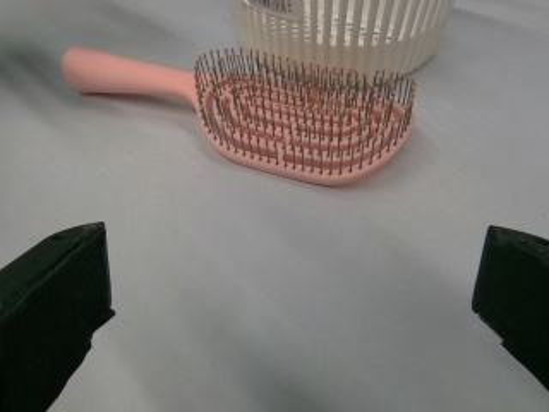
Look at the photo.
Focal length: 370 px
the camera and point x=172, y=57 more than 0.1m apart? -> Yes
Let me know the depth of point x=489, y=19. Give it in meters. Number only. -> 0.284
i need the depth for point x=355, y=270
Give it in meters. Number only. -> 0.164
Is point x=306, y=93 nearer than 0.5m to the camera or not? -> Yes
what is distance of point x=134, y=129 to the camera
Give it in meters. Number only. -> 0.232
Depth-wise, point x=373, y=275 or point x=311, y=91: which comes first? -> point x=373, y=275
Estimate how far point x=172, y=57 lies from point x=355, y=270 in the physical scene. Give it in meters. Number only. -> 0.215
